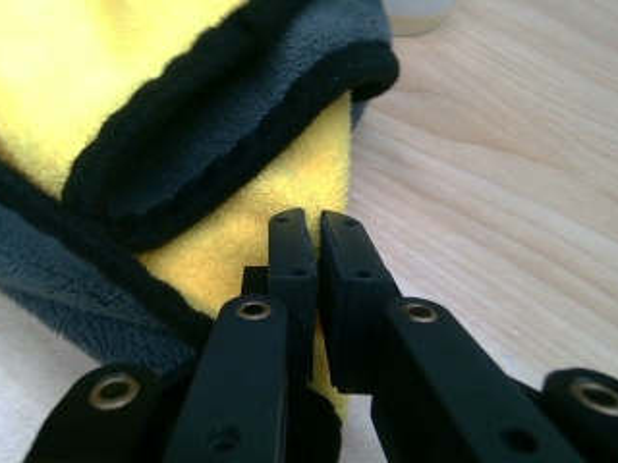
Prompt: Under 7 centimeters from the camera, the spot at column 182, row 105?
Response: No.

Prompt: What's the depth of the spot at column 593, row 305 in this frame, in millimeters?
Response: 143

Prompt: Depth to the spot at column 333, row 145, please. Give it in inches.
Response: 4.6

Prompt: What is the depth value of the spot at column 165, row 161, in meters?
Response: 0.098

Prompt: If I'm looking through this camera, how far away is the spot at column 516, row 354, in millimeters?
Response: 129

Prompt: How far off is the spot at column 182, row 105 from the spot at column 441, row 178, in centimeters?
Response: 9.8

